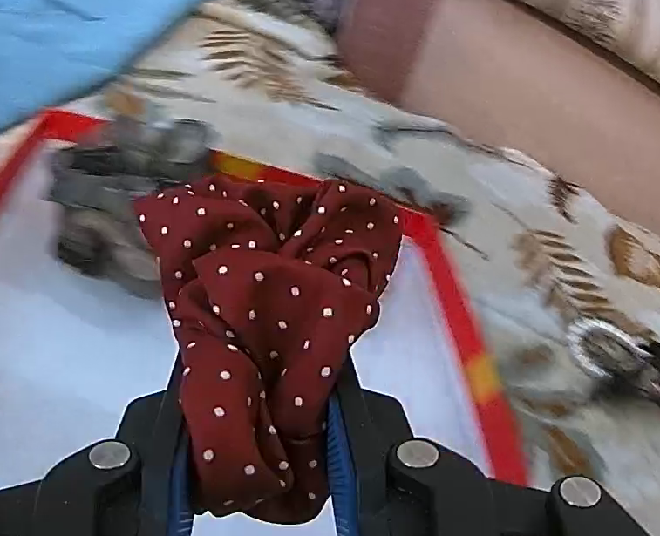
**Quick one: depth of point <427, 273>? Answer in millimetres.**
348 millimetres

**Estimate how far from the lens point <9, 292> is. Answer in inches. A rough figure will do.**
8 inches

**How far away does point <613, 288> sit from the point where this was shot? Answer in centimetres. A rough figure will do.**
46 centimetres

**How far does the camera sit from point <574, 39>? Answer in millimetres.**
589 millimetres

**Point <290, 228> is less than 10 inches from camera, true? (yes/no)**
yes

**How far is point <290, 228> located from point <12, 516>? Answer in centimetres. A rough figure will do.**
8 centimetres

